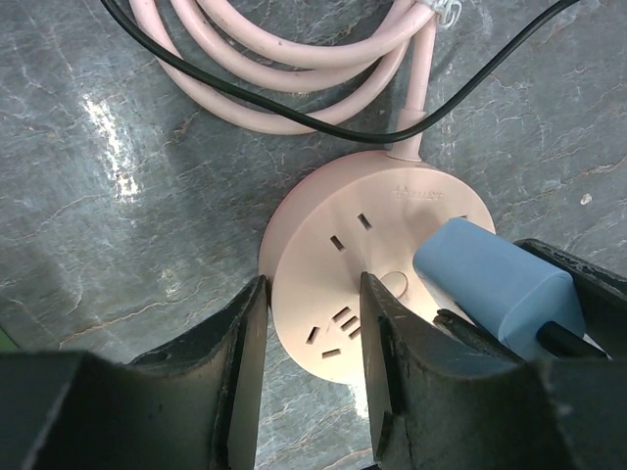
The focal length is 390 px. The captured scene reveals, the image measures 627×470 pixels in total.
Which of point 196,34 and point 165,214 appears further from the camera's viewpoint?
point 165,214

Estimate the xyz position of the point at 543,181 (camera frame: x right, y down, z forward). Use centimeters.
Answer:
(11.5, -2.8, 19.6)

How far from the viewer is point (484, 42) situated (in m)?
0.157

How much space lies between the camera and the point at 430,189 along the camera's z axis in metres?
0.142

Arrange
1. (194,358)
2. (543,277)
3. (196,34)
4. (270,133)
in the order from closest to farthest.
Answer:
(194,358) → (543,277) → (196,34) → (270,133)

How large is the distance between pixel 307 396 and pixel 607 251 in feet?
0.656

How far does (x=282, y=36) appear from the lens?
13.5 cm

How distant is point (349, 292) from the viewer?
149 mm

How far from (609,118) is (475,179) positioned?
80mm

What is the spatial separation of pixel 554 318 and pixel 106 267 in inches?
6.13

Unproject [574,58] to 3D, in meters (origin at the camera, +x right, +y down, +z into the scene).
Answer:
(0.116, -0.081, 0.173)

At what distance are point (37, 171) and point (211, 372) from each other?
0.362ft

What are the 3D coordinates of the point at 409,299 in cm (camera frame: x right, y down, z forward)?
(3.7, 2.6, 15.8)

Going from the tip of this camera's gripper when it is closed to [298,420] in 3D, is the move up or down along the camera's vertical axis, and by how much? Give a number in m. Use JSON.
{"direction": "down", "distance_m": 0.083}

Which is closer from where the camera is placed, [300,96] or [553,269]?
[553,269]

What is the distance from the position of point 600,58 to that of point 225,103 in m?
0.172

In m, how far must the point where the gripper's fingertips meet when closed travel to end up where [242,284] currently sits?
0.037

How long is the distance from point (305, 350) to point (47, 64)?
13.1 centimetres

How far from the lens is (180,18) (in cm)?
12.1

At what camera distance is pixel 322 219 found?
0.134 m

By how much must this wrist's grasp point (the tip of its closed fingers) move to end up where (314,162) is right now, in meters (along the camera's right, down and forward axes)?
(0.000, -0.049, 0.007)

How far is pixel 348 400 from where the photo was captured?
217 mm

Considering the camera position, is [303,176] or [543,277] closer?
[543,277]

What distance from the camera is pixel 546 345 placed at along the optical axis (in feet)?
0.355

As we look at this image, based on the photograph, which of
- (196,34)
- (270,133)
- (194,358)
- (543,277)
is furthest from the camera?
(270,133)

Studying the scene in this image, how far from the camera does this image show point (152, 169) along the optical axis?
0.140 metres

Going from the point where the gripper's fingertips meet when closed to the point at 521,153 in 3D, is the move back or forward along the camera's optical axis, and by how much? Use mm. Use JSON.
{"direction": "forward", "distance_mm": 36}
